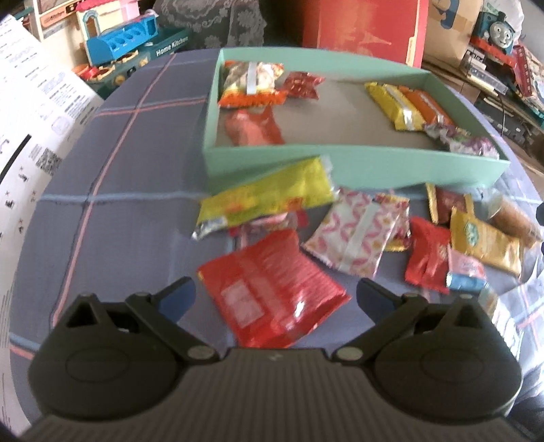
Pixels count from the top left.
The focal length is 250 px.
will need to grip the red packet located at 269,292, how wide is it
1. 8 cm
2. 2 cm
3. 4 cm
1. 8 cm
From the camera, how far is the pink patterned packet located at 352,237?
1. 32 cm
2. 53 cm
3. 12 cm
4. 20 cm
4. 20 cm
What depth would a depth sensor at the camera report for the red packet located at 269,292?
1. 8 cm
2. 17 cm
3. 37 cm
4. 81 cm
2. 17 cm
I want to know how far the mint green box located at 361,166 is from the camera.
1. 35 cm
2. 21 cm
2. 21 cm
